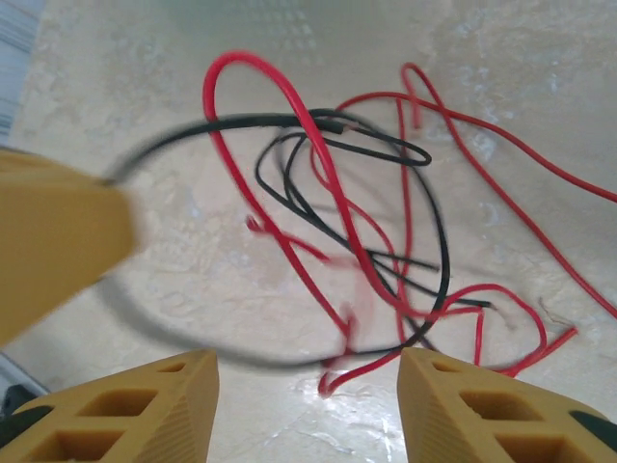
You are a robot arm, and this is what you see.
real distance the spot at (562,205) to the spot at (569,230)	13 mm.
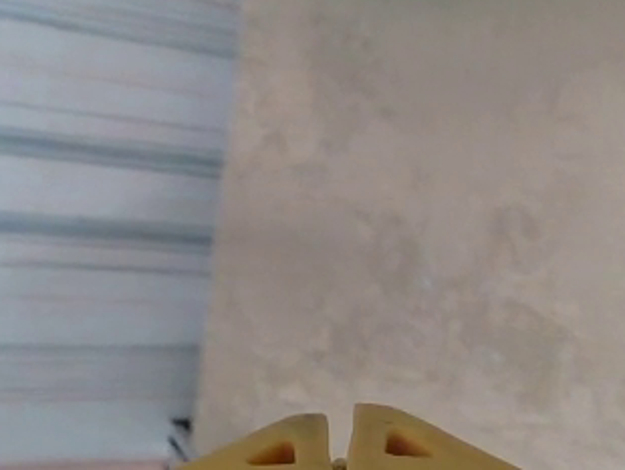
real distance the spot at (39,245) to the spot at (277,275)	257 mm.
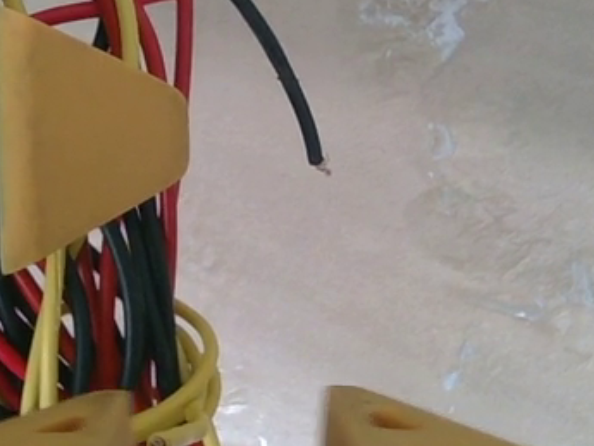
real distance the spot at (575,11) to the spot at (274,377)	179 mm.
